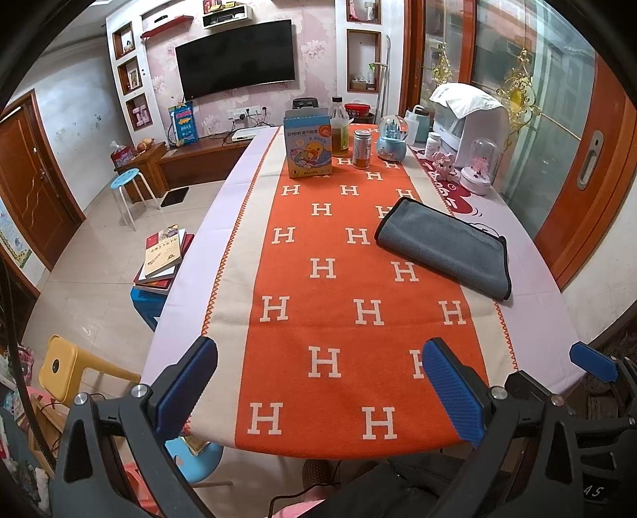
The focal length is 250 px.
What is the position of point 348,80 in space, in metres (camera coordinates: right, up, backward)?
(0.279, 1.673, -1.680)

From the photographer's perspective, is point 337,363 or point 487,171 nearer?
point 337,363

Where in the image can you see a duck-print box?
(309, 146)

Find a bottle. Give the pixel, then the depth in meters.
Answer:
(340,128), 0.664 meters

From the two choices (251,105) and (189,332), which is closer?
(189,332)

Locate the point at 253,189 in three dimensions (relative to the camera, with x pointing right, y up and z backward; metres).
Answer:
(-0.175, 0.220, -0.626)

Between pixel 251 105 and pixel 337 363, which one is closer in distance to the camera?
pixel 337 363

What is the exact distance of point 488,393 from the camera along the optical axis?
6.5 cm

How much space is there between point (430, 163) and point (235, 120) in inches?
80.99

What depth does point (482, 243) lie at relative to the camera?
1.504 feet

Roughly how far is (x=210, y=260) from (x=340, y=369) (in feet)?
1.07

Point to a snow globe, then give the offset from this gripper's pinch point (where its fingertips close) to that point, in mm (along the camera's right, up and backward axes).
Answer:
[392, 138], offset (239, 453, -540)

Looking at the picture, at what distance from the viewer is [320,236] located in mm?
494

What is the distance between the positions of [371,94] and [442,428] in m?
2.33

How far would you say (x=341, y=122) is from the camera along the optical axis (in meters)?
0.65

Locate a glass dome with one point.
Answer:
(480,165)

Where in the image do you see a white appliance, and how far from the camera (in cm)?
(474, 124), 55.3 cm

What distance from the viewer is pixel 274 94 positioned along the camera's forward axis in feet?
6.01

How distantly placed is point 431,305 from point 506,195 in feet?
2.57

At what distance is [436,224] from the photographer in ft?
1.63

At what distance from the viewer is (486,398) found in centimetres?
6.2

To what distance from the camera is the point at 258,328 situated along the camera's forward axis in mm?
366

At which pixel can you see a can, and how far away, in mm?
[362,150], 631 mm
